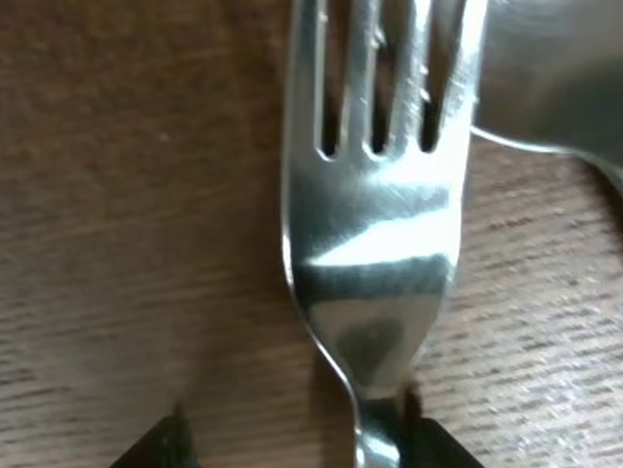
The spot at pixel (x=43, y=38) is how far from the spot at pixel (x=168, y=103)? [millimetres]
19 millimetres
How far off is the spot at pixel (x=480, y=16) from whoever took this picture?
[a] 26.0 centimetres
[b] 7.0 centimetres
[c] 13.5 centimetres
b
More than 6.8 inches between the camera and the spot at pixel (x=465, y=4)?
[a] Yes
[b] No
b
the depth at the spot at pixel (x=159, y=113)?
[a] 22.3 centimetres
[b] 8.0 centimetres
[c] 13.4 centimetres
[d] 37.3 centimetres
b
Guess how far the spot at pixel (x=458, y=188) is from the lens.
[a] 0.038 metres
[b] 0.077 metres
b
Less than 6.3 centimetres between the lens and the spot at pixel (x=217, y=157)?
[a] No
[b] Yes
a
